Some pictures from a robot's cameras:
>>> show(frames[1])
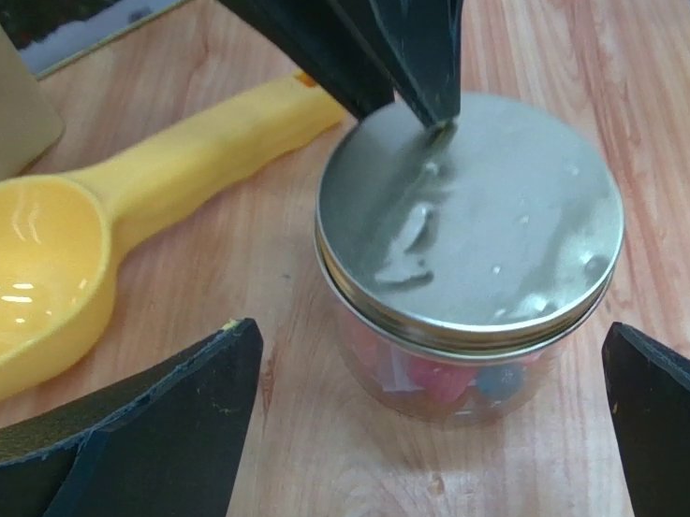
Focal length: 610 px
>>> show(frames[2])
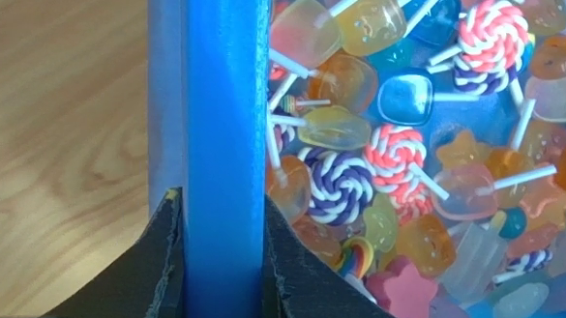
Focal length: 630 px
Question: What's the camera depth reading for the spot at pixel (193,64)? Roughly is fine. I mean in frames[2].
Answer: Relative to the camera, the spot at pixel (193,64) sits at a depth of 0.10 m.

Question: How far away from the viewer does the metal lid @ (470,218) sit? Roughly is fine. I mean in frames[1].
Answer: Judging by eye, the metal lid @ (470,218) is 0.15 m from the camera.

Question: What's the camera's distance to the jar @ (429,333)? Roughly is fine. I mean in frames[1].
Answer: Along the camera's viewing axis, the jar @ (429,333) is 0.14 m out.

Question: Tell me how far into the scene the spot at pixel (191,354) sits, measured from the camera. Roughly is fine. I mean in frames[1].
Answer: Relative to the camera, the spot at pixel (191,354) sits at a depth of 0.12 m.

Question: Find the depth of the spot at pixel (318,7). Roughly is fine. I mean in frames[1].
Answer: The camera is separated from the spot at pixel (318,7) by 0.16 m.

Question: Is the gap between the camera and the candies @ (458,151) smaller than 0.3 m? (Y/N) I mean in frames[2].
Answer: Y

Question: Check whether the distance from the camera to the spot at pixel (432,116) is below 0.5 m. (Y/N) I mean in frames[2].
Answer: Y

